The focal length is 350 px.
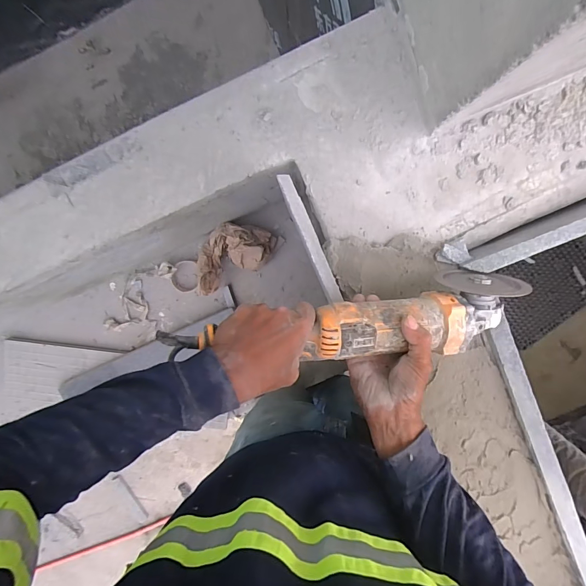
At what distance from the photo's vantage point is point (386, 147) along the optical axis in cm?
50.7

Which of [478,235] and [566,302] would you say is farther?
[566,302]

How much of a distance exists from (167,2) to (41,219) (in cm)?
154.3

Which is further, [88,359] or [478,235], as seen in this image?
[88,359]

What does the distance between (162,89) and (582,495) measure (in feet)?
6.419

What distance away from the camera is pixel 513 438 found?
53.9 cm

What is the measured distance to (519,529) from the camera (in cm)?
56.0

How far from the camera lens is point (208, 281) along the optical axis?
816 millimetres

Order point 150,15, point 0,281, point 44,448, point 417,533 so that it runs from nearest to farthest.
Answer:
point 44,448 < point 417,533 < point 0,281 < point 150,15

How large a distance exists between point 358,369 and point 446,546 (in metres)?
0.187

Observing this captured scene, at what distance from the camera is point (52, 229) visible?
53.6 centimetres

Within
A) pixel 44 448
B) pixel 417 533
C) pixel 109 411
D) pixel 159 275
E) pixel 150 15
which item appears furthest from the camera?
pixel 150 15

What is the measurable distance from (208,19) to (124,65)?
440 millimetres

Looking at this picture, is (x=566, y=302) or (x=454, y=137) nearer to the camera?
(x=454, y=137)

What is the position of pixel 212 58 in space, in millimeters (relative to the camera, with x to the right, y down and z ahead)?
(-369, -1071, 1596)

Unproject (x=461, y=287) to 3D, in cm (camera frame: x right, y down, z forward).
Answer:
(21.0, -0.7, 43.4)

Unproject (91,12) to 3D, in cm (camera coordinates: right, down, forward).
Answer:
(-88.3, -122.8, 152.7)

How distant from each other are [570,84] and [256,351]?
57.4 cm

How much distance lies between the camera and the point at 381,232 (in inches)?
20.65

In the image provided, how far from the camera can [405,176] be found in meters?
0.513

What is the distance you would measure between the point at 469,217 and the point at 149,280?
735 millimetres

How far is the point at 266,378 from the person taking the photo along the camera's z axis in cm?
33.7

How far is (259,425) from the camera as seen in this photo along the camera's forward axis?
60.7 cm
